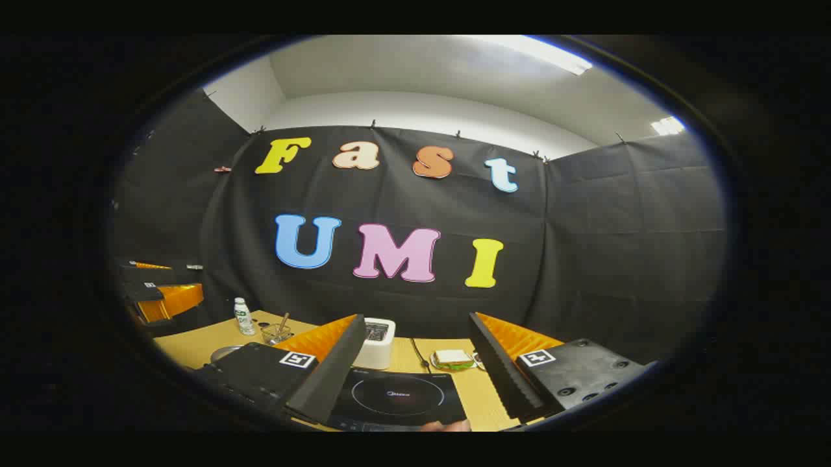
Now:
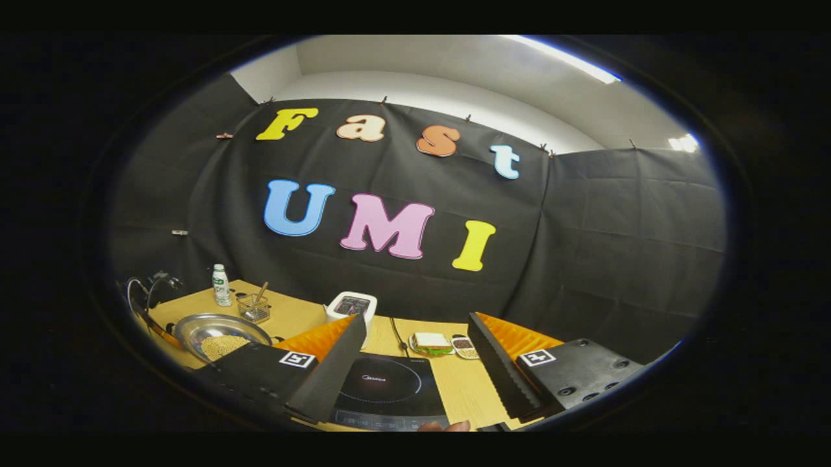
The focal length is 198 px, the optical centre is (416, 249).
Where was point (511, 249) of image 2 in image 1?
[521, 262]
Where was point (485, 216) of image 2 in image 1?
[491, 233]
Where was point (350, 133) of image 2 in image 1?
[346, 162]
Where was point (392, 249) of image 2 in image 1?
[404, 274]
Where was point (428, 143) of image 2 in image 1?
[423, 165]
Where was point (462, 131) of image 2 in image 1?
[455, 149]
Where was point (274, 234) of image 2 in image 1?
[288, 267]
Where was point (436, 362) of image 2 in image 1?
[458, 377]
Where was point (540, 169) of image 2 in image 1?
[537, 178]
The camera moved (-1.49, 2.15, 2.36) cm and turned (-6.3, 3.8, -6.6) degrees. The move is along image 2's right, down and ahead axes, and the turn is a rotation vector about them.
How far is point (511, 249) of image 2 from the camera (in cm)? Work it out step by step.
Same point in image 1: (521, 262)
Lens distortion: too large to triangulate
Estimated depth ≈ 90.2 cm
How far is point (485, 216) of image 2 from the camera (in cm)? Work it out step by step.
Same point in image 1: (491, 233)
Lens distortion: small
With the camera's turn undone = (491, 233) rotated by (6.3, -3.8, 6.6) degrees = (480, 219)
Shift in x = 480 − 485 = -5 px, too small to triangulate
Estimated depth ≈ 86.0 cm
